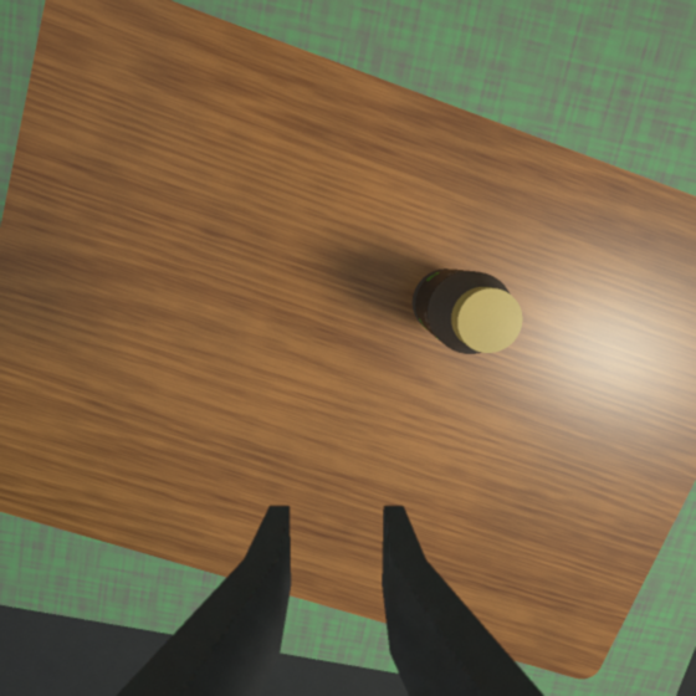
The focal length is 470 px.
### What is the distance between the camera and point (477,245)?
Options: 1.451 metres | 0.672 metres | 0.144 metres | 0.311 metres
0.311 metres

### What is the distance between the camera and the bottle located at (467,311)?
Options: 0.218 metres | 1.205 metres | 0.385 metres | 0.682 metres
0.218 metres

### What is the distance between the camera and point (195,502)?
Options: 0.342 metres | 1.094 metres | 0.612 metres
0.342 metres

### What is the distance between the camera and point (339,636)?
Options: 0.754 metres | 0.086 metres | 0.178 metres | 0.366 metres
0.366 metres

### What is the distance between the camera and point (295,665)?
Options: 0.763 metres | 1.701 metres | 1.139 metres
1.139 metres

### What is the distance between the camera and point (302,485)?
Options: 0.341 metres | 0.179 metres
0.341 metres

